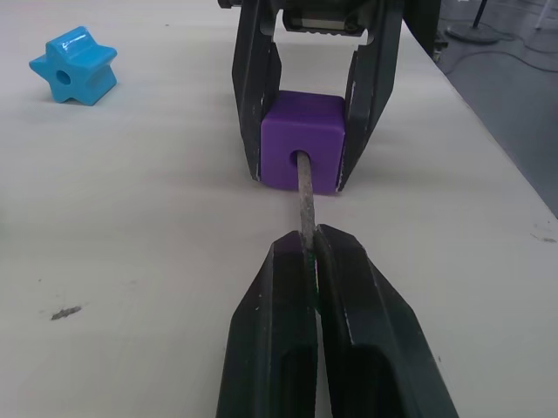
**please estimate depth for the purple block at pixel (282, 138)
Roughly is fine. Answer in a sentence.**
The depth is 0.12 metres.

**How far apart are the purple block at pixel (282, 138) and the spot at pixel (180, 205) in real space, point to point? Roughly is fine. Tell me briefly.**
About 0.04 metres, straight-line.

**Tell me the distance between the camera and the spot at pixel (91, 99). Roughly is fine. Answer in a sentence.**
The depth is 0.18 metres.

**How far is the spot at pixel (180, 205) from where the picture was taken? Roughly is fine. Tell me briefly.**
Estimated at 0.13 metres.

**The spot at pixel (552, 246) — depth? Roughly is fine. Answer in a sentence.**
It's roughly 0.12 metres from the lens.

